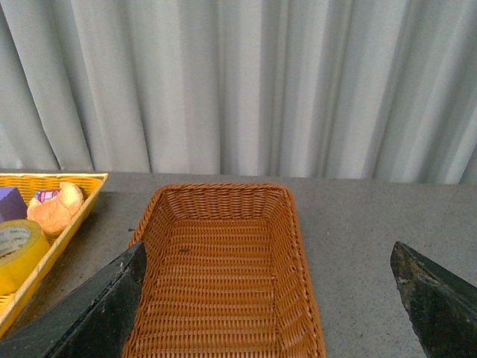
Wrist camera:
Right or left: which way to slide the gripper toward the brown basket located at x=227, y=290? left
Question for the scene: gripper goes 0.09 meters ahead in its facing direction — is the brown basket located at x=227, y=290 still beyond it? Yes
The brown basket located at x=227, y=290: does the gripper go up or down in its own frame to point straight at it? Down
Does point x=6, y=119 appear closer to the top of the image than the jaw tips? Yes
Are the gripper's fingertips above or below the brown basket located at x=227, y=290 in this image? Above
